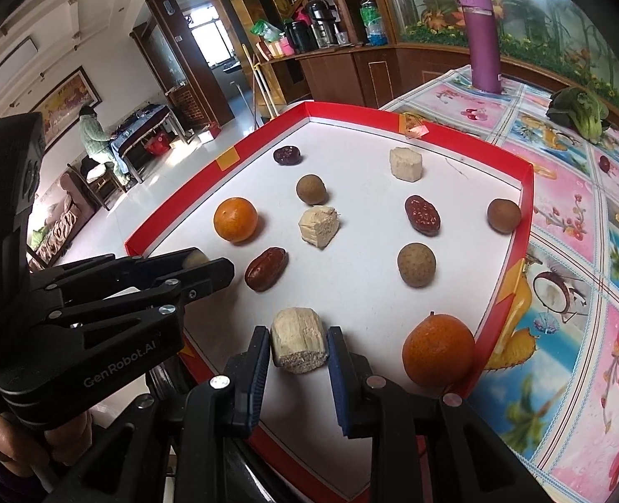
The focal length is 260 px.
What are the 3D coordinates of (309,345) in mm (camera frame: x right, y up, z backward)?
(0, -40, -105)

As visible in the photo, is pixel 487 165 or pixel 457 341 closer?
pixel 457 341

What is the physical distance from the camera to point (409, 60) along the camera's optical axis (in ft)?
3.227

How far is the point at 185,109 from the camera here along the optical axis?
3322 mm

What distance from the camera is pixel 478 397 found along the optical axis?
9.1 centimetres

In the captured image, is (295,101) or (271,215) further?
(295,101)

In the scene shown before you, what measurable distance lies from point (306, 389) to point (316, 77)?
167.2cm

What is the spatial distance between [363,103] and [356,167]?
1351 mm

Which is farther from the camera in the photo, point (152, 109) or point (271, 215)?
point (152, 109)

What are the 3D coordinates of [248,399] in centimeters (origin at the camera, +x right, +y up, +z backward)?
(-1.9, -4.6, -6.9)

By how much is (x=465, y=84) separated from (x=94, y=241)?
3.436 m

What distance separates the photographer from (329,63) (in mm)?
1179

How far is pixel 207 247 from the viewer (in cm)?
19.4

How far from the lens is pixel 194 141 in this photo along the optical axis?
3.086m

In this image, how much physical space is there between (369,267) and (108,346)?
0.444 feet

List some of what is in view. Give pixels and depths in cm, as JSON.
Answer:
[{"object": "orange", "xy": [440, 350], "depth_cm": 8.6}, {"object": "cane chunk", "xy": [298, 346], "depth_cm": 10.4}]

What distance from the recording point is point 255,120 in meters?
2.055

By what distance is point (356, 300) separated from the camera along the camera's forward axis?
137 millimetres
